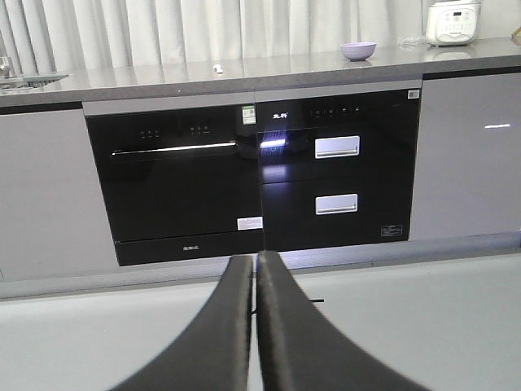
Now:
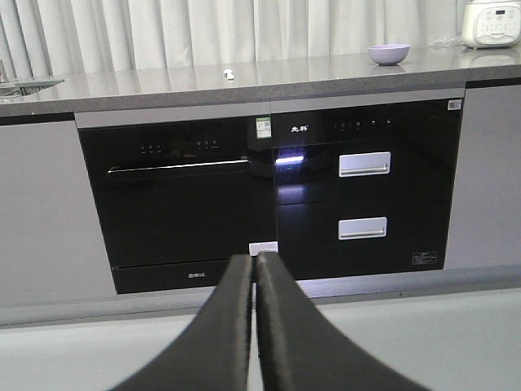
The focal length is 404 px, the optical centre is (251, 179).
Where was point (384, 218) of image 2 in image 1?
[355, 195]
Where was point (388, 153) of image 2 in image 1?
[358, 137]
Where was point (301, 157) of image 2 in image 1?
[283, 141]
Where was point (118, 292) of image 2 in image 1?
[120, 264]
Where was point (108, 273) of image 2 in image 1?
[111, 247]
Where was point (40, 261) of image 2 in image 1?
[50, 236]
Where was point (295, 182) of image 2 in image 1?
[277, 163]
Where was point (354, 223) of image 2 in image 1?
[329, 200]
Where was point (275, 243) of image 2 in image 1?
[260, 218]
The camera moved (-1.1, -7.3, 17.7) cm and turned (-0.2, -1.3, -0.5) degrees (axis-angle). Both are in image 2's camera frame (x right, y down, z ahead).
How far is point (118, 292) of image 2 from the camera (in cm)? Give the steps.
In image 1: (120, 264)
Lens distortion: small
Without the rotation = (120, 264) rotated by (0.2, 1.3, 0.5) degrees = (129, 261)
Shift in y = 261 - 292 = -31 px
Pixels from centre = 261 - 179 = 82 px
Depth = (focal length * move down - pixels from centre * move ahead) / shift = (404 * (-7.3) - 82 * 17.7) / (-31) = (-2949.2 - 1451.4) / (-31) = -4400.6 / (-31) = 142.0 cm
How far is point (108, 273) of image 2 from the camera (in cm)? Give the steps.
In image 1: (111, 247)
Lens distortion: small
Without the rotation = (111, 247) rotated by (0.2, 1.3, 0.5) degrees = (121, 244)
Shift in y = 244 - 273 = -29 px
Pixels from centre = 244 - 179 = 65 px
Depth = (focal length * move down - pixels from centre * move ahead) / shift = (404 * (-7.3) - 65 * 17.7) / (-29) = (-2949.2 - 1150.5) / (-29) = -4099.7 / (-29) = 141.4 cm
